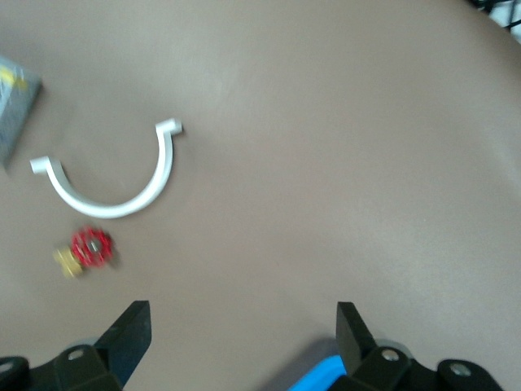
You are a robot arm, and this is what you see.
<question>Quick one: gripper-relative move to the white curved clip, all three components? Round it. Don't use digits.</question>
<answer>Twenty-seven centimetres to the left / eight centimetres up / twenty-four centimetres forward.</answer>
